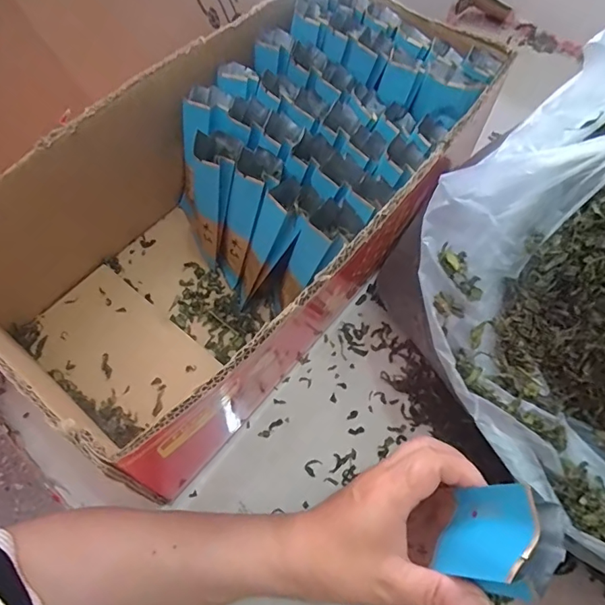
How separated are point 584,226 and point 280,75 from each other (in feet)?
0.943

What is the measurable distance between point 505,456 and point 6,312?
18.22 inches

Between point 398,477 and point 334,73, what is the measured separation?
1.166 feet

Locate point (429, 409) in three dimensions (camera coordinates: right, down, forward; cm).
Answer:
(10.4, 8.8, 39.6)

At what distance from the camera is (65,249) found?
1.548 ft

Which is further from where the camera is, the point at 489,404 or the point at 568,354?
the point at 568,354

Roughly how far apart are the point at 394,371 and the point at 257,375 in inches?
4.69

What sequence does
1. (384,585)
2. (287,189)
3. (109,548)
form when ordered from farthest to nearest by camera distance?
(287,189) → (109,548) → (384,585)

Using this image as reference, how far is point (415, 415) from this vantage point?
395mm

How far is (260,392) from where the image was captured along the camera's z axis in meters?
0.400

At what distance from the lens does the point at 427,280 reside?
0.324 m

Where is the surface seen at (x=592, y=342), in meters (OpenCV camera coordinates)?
(0.186, 0.026, 0.314)

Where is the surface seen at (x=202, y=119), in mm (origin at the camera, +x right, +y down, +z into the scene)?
(-85, -154, 397)

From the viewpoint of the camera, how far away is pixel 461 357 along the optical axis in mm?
311

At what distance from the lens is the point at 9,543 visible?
0.908ft

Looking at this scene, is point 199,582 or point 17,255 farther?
point 17,255

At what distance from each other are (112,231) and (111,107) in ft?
0.511

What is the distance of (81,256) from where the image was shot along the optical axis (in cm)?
49.7

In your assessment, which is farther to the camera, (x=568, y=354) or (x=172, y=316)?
(x=172, y=316)

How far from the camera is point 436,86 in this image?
40.3 centimetres

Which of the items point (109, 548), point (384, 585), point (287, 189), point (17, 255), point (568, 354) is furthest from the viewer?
point (17, 255)

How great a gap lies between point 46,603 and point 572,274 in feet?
1.244

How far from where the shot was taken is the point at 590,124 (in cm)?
32.6
